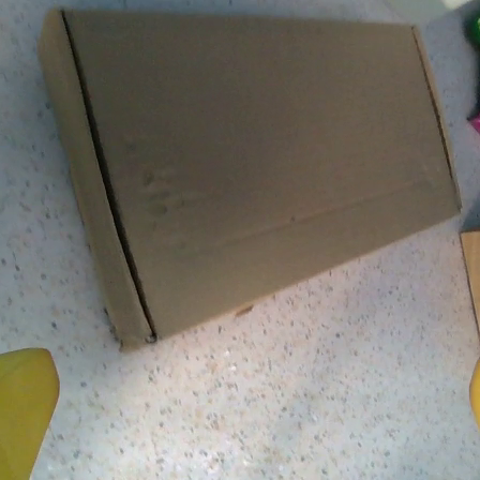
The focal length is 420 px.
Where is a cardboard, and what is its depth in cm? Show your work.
Position in the image: (249, 153)
Edge pixels: (222, 17), (293, 282)
Span in the image = √((293 - 222)² + (282 - 17)²) = 274 px
Real span ≈ 15.6 cm
Depth = focal length × real span / span in the image = 420 × 15.6 / 274 = 23.9 cm
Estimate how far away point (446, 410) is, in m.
0.385
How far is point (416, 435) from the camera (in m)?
0.359
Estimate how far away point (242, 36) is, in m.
0.242
